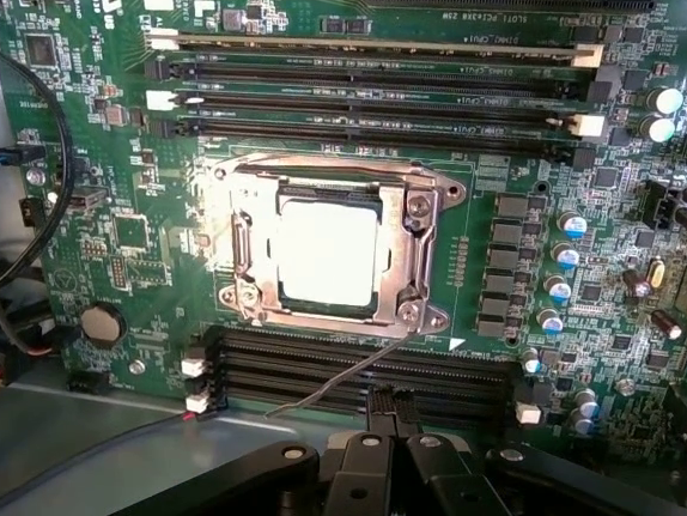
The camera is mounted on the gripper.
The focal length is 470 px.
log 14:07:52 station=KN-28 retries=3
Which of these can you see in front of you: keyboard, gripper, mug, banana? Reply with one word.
Gripper
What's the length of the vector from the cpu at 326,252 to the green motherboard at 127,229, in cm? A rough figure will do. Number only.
9
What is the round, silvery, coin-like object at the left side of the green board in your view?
A coin cell battery
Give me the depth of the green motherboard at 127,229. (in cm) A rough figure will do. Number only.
21
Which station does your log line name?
The log line names station KN-28.
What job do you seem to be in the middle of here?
Working on a computer motherboard
